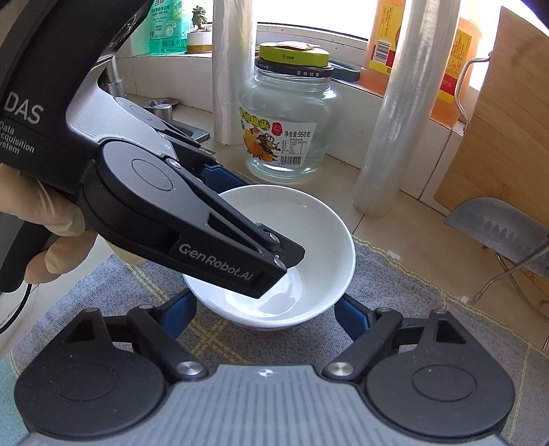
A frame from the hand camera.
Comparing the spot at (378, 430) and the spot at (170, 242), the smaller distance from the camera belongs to the spot at (378, 430).
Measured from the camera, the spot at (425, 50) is 13.2 cm away.
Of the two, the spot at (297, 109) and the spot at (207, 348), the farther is the spot at (297, 109).
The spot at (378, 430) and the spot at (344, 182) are 29.3 cm apart.
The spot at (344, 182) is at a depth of 30.0 cm.
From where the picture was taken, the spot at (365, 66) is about 24.8 cm away.
